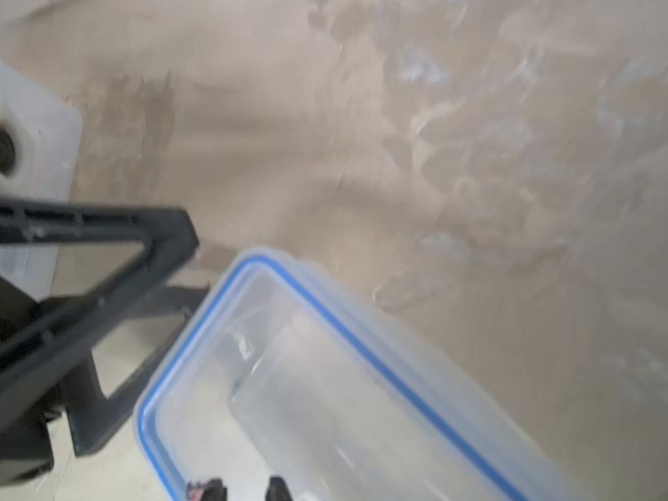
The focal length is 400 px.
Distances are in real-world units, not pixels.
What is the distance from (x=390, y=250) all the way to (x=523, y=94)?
71 millimetres

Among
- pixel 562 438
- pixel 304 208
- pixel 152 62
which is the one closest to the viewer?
pixel 562 438

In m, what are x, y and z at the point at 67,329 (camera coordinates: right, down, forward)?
(-0.070, 0.019, 0.094)

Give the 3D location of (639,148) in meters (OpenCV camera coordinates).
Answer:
(0.095, -0.030, 0.159)

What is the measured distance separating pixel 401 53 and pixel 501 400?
13.9 cm

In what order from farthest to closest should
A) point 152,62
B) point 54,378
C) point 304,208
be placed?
point 152,62, point 304,208, point 54,378

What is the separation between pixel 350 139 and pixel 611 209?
0.319ft

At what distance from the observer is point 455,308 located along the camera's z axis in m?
0.166

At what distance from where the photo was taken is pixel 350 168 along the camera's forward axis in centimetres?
19.2

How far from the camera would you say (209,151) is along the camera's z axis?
22.3 centimetres

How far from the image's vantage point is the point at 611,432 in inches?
5.71

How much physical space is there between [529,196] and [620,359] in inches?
2.22

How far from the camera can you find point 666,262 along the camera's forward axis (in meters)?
0.150

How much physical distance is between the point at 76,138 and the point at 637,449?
330 millimetres

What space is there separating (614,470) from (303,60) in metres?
0.196

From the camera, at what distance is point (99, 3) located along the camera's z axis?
0.954ft

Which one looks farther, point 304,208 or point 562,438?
point 304,208

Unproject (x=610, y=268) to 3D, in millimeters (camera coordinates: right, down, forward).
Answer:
(86, 6, 154)

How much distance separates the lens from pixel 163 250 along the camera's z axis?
0.385 feet

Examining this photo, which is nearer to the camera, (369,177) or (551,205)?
(551,205)

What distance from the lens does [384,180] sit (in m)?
0.185

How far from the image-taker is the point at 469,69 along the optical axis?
183mm

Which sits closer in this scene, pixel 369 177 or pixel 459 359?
pixel 459 359
